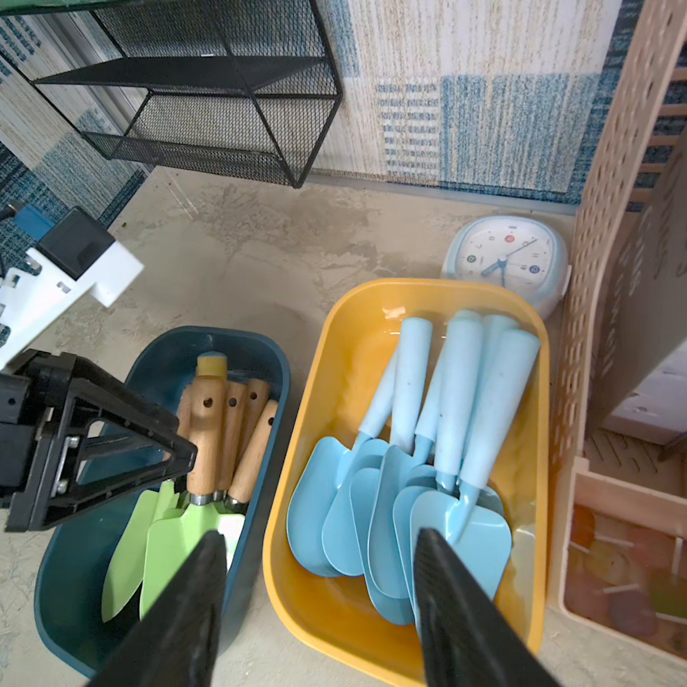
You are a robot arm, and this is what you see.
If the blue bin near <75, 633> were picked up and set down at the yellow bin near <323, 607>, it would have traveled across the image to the right.
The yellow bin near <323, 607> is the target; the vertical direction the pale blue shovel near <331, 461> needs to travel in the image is down.
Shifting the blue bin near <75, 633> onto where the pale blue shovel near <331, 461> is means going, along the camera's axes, 192 millimetres right, 115 millimetres up and 16 millimetres forward.
